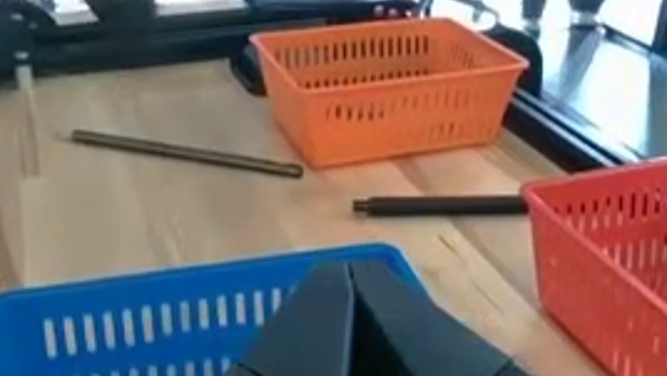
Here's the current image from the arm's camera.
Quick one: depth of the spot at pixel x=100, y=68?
24.5 inches

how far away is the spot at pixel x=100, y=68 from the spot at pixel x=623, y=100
100.7 inches

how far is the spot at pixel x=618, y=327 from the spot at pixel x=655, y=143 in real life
95.0 inches

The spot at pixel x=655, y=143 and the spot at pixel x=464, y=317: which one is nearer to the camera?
the spot at pixel x=464, y=317

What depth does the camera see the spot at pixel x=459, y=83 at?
19.2 inches

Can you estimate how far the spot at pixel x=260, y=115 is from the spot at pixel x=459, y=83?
5.6 inches

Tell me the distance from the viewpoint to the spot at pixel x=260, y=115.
21.7 inches

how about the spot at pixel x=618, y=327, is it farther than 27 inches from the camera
no

